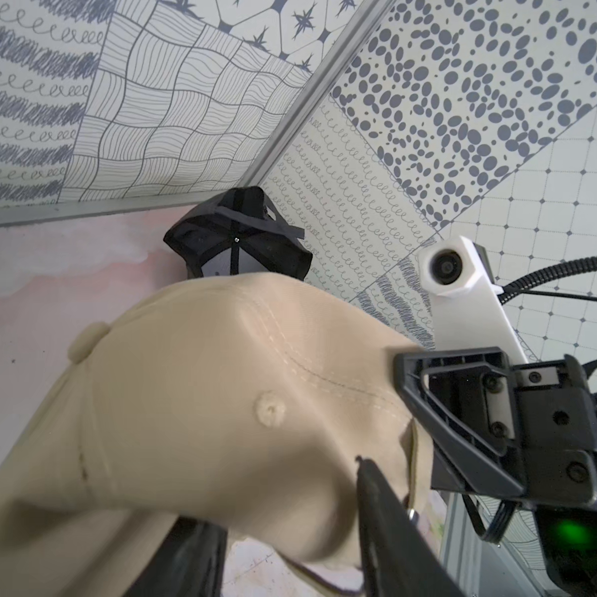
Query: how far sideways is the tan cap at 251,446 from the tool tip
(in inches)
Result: left by 0.4 inches
